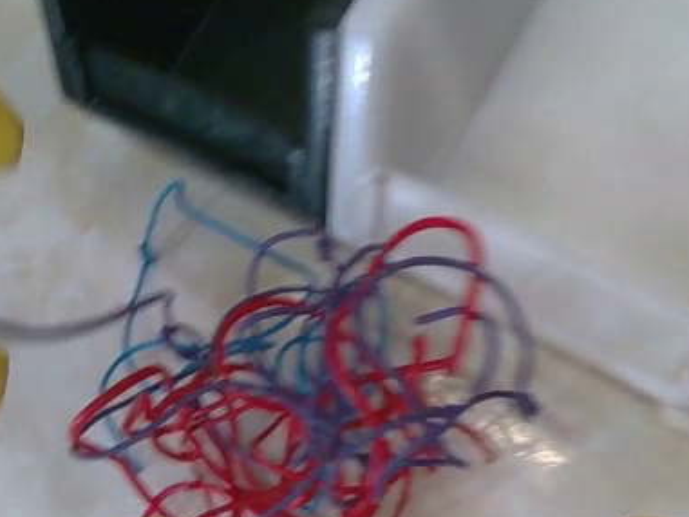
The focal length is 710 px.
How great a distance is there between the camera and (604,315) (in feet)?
0.58

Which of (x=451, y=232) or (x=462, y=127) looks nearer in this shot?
(x=451, y=232)

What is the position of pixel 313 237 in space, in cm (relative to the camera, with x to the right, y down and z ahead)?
(-1.0, -0.7, 25.0)

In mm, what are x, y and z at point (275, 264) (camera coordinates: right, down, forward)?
(-24, 2, 251)

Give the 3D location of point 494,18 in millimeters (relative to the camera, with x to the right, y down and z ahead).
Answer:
(46, -72, 215)

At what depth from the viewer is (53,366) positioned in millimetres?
269

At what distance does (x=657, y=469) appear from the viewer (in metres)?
0.19

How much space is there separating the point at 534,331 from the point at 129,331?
0.478 ft

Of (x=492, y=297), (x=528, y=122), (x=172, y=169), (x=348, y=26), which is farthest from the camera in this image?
(x=172, y=169)

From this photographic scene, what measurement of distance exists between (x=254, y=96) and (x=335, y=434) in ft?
0.44

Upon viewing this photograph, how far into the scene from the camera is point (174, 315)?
25.9cm

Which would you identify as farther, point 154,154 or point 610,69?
point 154,154

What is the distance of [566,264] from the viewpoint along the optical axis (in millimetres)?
175

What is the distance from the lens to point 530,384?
21.1 centimetres

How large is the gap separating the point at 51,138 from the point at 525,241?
211 millimetres

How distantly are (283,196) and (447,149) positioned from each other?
0.06 metres

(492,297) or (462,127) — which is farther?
(462,127)

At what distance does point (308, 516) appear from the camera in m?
0.22

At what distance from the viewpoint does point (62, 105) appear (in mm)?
306

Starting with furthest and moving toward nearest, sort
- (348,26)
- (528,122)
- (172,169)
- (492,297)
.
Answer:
1. (172,169)
2. (528,122)
3. (492,297)
4. (348,26)

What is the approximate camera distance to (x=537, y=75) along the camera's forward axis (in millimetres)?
236

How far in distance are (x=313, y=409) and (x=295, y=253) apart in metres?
0.06
